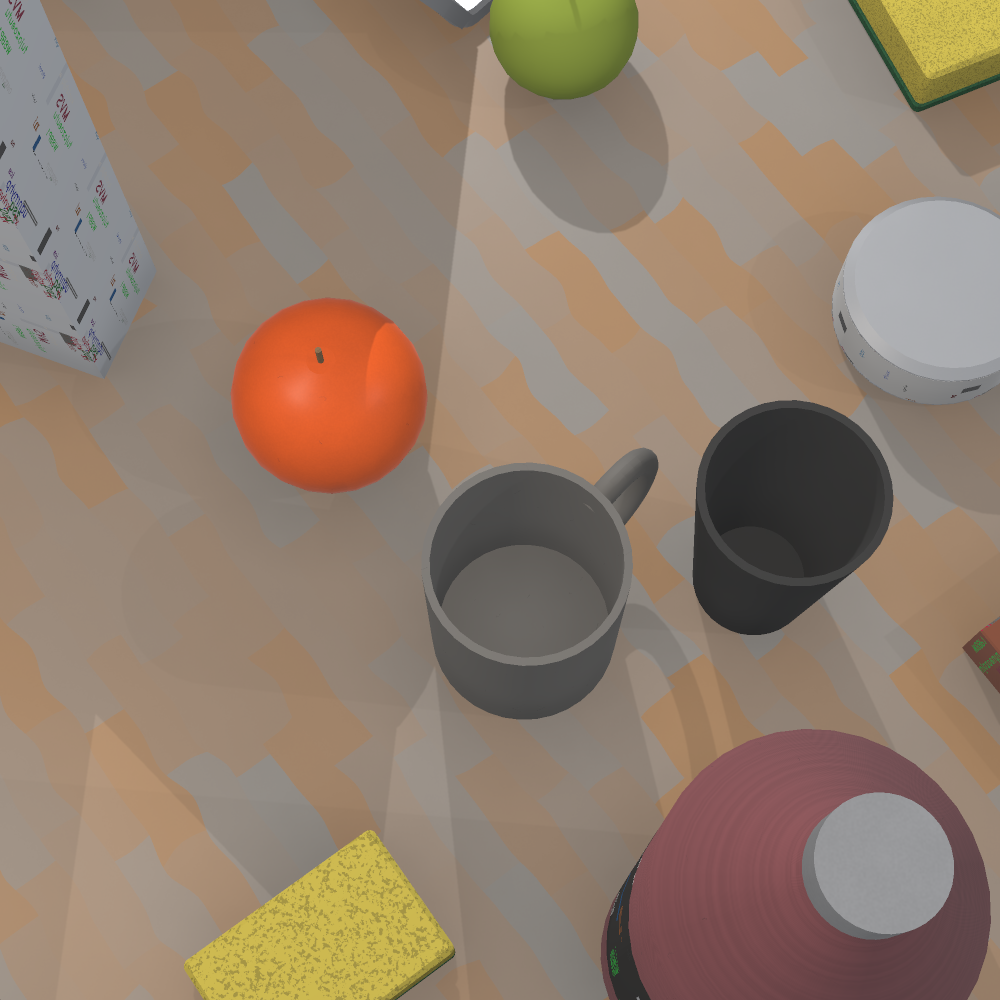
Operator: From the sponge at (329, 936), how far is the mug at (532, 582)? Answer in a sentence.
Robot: Measured in 3D, the distance from the sponge at (329, 936) to the mug at (532, 582) is 6.5 inches.
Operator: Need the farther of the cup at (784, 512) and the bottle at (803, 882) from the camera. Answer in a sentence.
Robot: Comparing the cup at (784, 512) with the bottle at (803, 882), the object at greater depth is the cup.
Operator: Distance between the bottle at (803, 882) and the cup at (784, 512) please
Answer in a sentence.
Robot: A straight line from the bottle at (803, 882) to the cup at (784, 512) would be 12.8 inches long.
